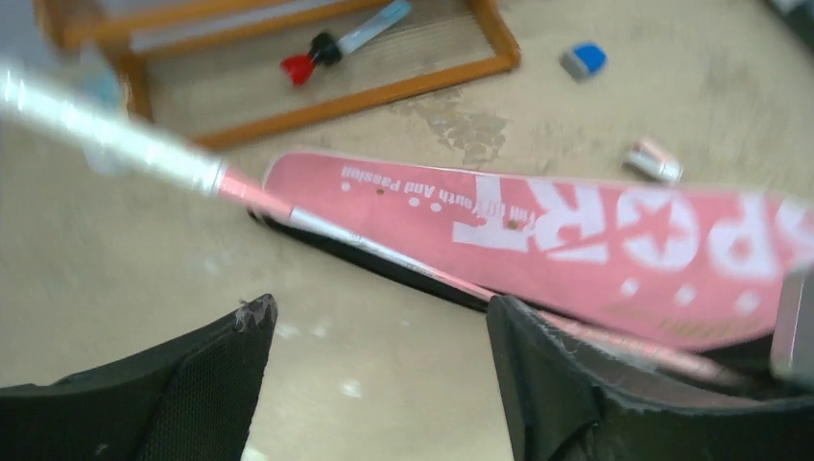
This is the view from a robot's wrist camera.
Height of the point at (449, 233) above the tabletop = 0.03m.
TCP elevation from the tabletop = 0.30m.
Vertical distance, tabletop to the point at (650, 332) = 0.02m.
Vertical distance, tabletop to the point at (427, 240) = 0.04m.
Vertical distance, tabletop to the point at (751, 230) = 0.03m.
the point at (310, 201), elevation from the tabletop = 0.04m.
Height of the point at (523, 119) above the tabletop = 0.00m.
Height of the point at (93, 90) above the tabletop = 0.02m.
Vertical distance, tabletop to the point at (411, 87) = 0.02m.
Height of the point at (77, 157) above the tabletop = 0.00m.
